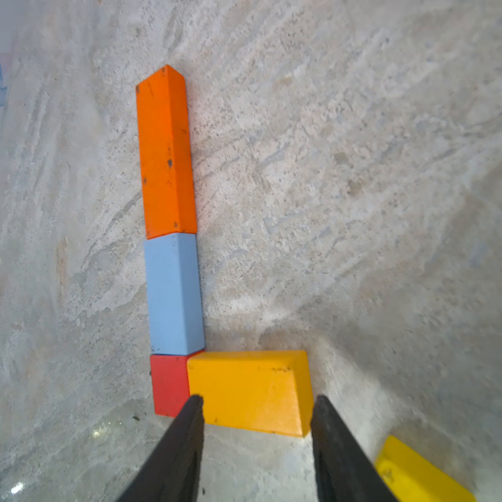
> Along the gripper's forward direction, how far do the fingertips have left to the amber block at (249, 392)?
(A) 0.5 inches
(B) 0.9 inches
(B) 0.9 inches
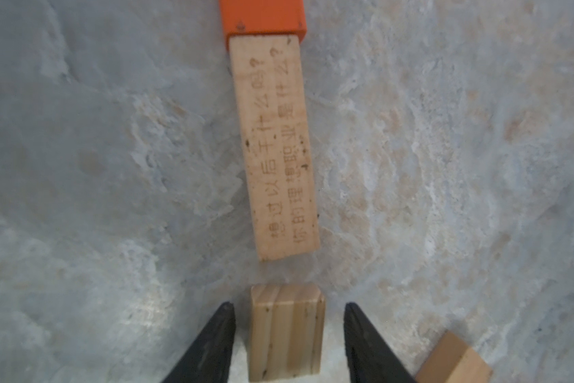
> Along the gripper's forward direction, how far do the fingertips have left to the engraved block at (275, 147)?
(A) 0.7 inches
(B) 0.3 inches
(A) 0.7 inches
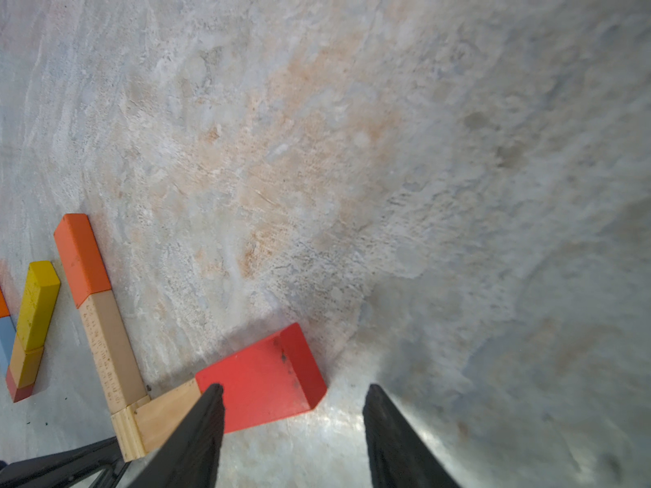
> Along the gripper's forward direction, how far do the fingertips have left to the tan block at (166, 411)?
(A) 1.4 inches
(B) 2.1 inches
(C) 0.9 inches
(A) 1.4 inches
